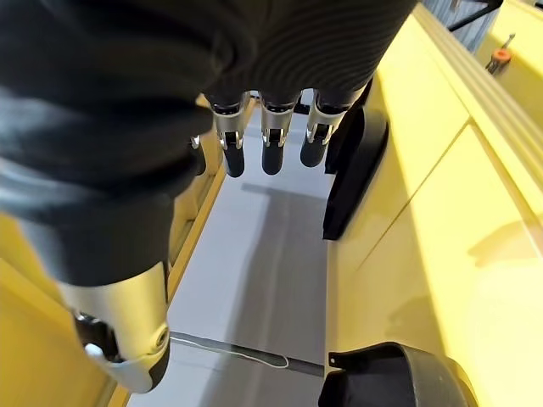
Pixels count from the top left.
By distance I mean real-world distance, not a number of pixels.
1. Find the distance between pixel (279,375) and pixel (154,238). Round it. Don't use digits.
Sixty-one centimetres
2. Find the distance between pixel (518,393) and pixel (366,70). Round it. Don't use digits.
Eighteen centimetres
3. Find the distance between pixel (473,262) and pixel (305,52). Round it. Don't use digits.
Nineteen centimetres
4. What's the z-distance of pixel (305,52) from the camera? Round it. Don't use digits.
Seven centimetres
5. Under 13 centimetres from the camera, pixel (366,70)? (yes/no)
Yes
6. Along the camera's viewing axis, how much farther is pixel (473,262) than pixel (154,238)? Round it. Don't use digits.
Twelve centimetres
7. How far off is pixel (117,338) from whoever took this picture? Round it. Don't use digits.
Seven centimetres
8. How far into the scene is pixel (279,375), counting from the camera? Round it. Don't use digits.
Fifty-seven centimetres
